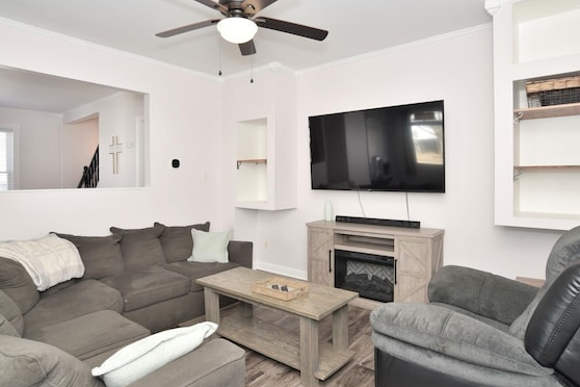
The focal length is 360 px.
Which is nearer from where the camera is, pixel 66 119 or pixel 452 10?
pixel 452 10

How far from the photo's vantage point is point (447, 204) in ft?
11.9

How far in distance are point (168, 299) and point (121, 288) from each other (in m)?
0.40

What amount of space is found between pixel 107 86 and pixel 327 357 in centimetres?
342

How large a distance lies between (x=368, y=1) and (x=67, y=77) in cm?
287

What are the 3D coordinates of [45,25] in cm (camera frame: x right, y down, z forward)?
(-220, -151, 319)

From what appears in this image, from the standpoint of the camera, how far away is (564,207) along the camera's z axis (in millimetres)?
3002

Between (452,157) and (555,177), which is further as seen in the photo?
(452,157)

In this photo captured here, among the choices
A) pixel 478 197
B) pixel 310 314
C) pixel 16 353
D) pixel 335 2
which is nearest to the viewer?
pixel 16 353

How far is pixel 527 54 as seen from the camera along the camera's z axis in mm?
3112

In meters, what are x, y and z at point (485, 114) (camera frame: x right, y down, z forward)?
(1.80, -0.72, 3.38)

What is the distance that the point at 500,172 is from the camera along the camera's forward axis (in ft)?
9.62

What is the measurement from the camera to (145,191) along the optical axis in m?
4.12

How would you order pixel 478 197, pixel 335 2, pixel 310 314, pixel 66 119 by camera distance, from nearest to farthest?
pixel 310 314 → pixel 335 2 → pixel 478 197 → pixel 66 119

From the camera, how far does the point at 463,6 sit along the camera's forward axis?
9.82 ft

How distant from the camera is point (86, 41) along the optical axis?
3.55m

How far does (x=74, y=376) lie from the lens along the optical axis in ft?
3.64

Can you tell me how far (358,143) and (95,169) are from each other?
5106 mm

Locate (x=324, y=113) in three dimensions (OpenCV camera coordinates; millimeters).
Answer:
(420, -966, 4419)

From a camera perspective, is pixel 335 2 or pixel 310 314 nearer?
pixel 310 314

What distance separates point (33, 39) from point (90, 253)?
6.60ft

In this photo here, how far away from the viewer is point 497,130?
2933 mm

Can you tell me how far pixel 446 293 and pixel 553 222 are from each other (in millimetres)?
1145
